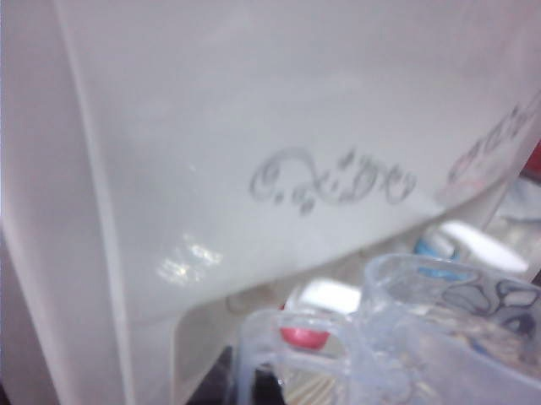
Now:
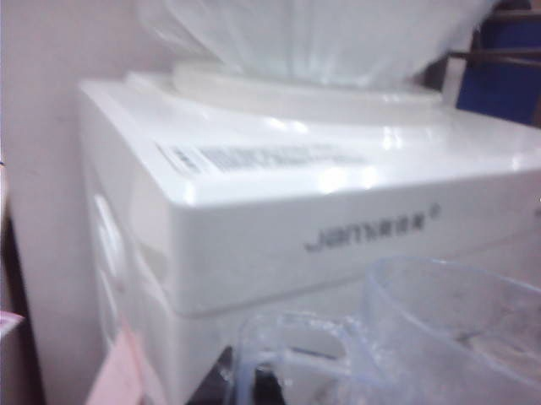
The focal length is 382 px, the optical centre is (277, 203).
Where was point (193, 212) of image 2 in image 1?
moved
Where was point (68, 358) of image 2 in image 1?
out of view
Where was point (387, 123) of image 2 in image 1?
out of view
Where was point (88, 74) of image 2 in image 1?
out of view
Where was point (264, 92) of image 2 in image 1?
out of view
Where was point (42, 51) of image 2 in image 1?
out of view
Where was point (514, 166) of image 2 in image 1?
out of view
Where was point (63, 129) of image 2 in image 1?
out of view
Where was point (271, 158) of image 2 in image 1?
out of view
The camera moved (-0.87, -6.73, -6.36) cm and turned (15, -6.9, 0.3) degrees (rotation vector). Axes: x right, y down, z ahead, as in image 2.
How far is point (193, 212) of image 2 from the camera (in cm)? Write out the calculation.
Same point in image 1: it moved, so can't triangulate
Estimated depth ≈ 11.3 cm
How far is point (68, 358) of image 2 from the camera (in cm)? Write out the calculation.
Same point in image 1: out of view, so can't triangulate
Estimated depth ≈ 44.0 cm
